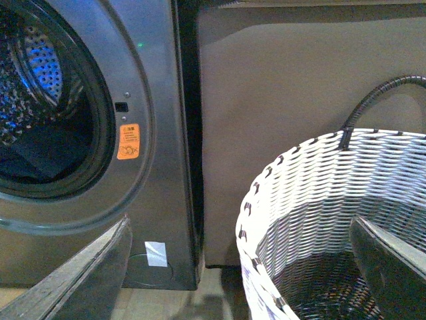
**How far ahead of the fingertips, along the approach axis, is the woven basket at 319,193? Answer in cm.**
25.8 centimetres forward.

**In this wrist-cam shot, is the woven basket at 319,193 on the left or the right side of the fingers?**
Hmm, right.

